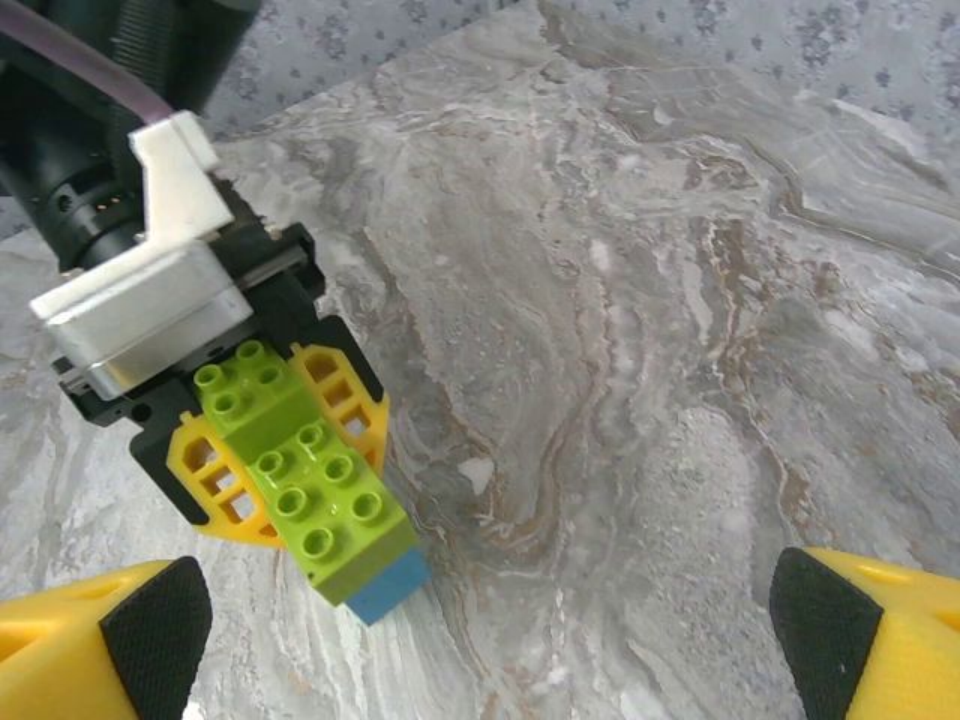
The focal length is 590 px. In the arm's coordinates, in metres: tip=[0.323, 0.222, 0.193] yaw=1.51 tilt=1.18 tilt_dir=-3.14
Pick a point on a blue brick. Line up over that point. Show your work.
Blue brick: pixel (408, 570)
Going straight down, the gripper lands: below the picture
Gap right in the picture: about -0.051 m
Gap up in the picture: about 0.057 m
Picture right, in the arm's axes = (cos(yaw), sin(yaw)) = (cos(1.51), sin(1.51)) = (0.061, 0.998)
Picture up, in the arm's axes = (-sin(yaw), cos(yaw)) = (-0.998, 0.061)
Move = gap right * picture right + gap up * picture up = -0.051 * (0.061, 0.998) + 0.057 * (-0.998, 0.061) = (-0.060, -0.047) m
New position = tip + move = (0.323, 0.222) + (-0.060, -0.047) = (0.263, 0.175) m
Distance to move = sqrt((-0.060)^2 + (-0.047)^2) = 0.076 m
Lined up before the move (within 0.02 m)? 0.076 >= 0.02, so no
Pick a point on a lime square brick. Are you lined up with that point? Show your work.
Lime square brick: pixel (255, 401)
Going straight down, the gripper lands: below the picture
Gap right in the picture: about -0.087 m
Gap up in the picture: about 0.088 m
Picture right, in the arm's axes = (cos(yaw), sin(yaw)) = (cos(1.51), sin(1.51)) = (0.061, 0.998)
Picture up, in the arm's axes = (-sin(yaw), cos(yaw)) = (-0.998, 0.061)
Move = gap right * picture right + gap up * picture up = -0.087 * (0.061, 0.998) + 0.088 * (-0.998, 0.061) = (-0.093, -0.081) m
New position = tip + move = (0.323, 0.222) + (-0.093, -0.081) = (0.230, 0.141) m
Distance to move = sqrt((-0.093)^2 + (-0.081)^2) = 0.123 m
Lined up (within 0.02 m)? 0.123 >= 0.02, so no
